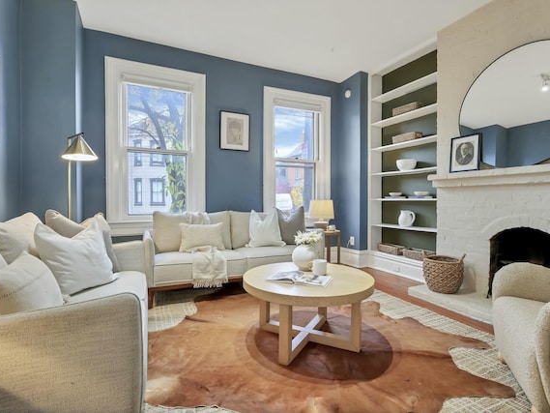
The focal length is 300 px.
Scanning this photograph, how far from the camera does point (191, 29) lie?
3.35 meters

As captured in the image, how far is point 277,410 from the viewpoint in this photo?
143 cm

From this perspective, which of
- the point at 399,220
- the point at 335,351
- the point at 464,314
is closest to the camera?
the point at 335,351

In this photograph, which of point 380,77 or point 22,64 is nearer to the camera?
point 22,64

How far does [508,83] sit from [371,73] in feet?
6.42

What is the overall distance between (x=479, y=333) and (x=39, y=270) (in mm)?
2723

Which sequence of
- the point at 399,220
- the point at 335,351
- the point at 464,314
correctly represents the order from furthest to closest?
the point at 399,220 → the point at 464,314 → the point at 335,351

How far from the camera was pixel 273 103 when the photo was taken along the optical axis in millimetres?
4305

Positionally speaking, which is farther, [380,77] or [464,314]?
[380,77]

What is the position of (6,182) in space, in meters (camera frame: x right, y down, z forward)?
(-2.10, -0.19, 2.48)

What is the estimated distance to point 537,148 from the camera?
97.2 inches

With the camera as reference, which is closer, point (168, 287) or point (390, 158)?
point (168, 287)

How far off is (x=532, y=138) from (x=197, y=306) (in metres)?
3.29

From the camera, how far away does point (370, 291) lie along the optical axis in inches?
73.9

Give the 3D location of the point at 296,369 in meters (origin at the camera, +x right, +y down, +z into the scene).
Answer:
(0.13, 0.94, 1.75)

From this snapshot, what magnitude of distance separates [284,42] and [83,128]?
2.43m

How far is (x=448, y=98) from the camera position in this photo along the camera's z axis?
10.3 feet

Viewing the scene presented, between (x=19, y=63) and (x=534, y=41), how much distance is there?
173 inches

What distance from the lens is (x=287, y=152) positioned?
14.9 ft

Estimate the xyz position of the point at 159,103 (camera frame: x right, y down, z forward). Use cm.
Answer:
(-140, -125, 379)

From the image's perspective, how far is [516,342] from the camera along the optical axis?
1406mm

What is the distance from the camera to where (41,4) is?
2.80 m

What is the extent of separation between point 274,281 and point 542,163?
241cm
